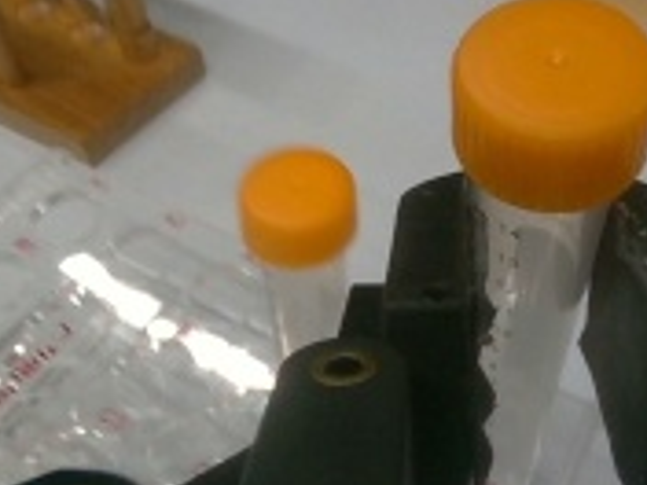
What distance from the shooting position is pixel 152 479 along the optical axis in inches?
6.56

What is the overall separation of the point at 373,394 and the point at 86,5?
0.319 m

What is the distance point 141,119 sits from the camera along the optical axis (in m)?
0.328

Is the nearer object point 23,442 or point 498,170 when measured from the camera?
point 498,170

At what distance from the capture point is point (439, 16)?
37.7cm

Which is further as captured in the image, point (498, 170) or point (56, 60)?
point (56, 60)

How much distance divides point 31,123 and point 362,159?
4.93 inches

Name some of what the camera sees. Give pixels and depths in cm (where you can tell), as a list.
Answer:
- orange-capped tube (545, 222): 7.9 cm
- clear rack (27, 350)

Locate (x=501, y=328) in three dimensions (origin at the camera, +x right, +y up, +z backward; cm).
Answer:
(2.2, -1.0, -9.5)

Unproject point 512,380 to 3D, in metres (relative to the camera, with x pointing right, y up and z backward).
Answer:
(0.026, -0.019, -0.107)

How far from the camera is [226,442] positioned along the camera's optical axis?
170 millimetres

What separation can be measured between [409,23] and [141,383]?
0.249 meters

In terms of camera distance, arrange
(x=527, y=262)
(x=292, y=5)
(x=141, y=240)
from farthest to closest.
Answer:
1. (x=292, y=5)
2. (x=141, y=240)
3. (x=527, y=262)

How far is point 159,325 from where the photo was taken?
189 mm

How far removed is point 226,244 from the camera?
0.665ft

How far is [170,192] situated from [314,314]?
16.2 cm

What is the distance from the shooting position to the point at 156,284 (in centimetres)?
19.7

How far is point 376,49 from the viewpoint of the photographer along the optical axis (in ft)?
1.190
